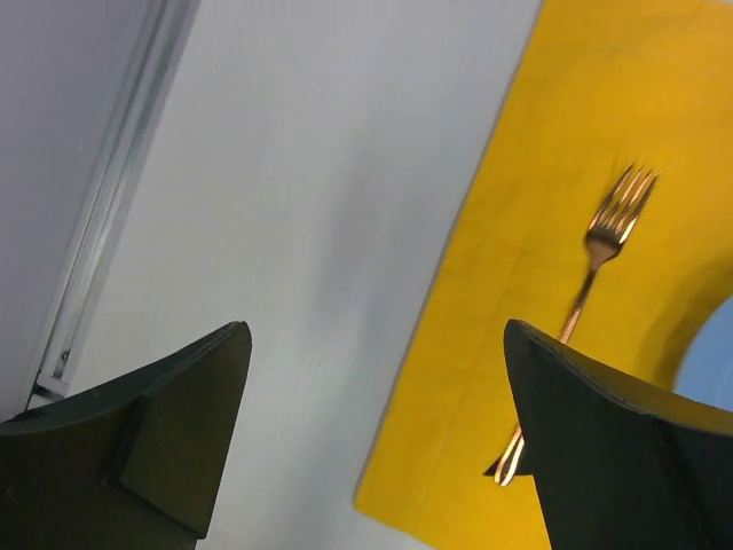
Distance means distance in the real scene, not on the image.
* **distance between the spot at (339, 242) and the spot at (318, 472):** 16 cm.
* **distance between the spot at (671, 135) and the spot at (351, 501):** 31 cm.
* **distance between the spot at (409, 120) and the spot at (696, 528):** 28 cm.
